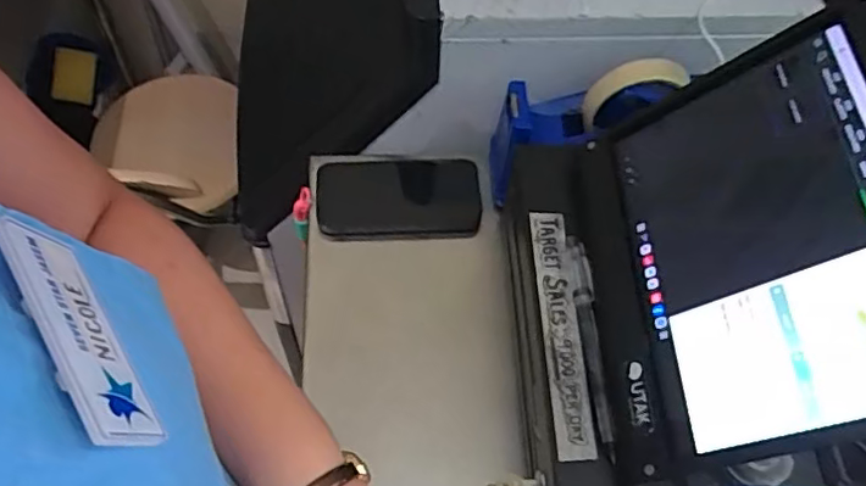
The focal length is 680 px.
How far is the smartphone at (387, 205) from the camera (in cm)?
62.8
